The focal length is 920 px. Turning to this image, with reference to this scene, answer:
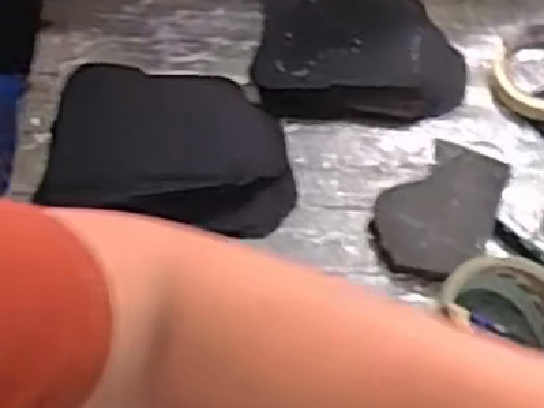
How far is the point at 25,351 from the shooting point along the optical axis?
1.058 feet

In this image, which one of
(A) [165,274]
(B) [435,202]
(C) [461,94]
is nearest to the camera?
(A) [165,274]

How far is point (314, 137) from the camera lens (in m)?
0.75

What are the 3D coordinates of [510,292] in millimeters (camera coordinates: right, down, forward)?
(168, 62, 639)

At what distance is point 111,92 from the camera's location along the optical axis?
72.0 cm

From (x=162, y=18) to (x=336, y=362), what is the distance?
1.547 feet

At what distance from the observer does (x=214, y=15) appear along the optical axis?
80.3 cm

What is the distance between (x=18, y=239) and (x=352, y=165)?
1.419ft

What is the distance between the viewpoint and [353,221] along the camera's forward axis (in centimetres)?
71.3

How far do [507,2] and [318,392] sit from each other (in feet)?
1.80

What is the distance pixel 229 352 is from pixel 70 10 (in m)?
0.47

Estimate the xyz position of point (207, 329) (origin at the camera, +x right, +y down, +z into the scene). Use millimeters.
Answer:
(-28, 55, 401)

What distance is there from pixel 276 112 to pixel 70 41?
0.18 metres

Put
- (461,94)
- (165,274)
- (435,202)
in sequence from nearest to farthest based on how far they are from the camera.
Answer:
1. (165,274)
2. (435,202)
3. (461,94)

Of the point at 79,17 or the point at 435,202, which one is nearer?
the point at 435,202

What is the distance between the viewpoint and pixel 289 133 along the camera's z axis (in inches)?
29.58

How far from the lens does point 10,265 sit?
326 mm

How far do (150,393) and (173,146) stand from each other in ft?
1.06

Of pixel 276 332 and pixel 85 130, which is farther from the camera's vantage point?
pixel 85 130

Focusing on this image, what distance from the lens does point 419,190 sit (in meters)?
0.70

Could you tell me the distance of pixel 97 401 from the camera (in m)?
0.41

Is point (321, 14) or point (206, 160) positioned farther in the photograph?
point (321, 14)

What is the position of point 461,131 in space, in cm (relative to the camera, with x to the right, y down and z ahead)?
(15.5, -5.9, 74.9)
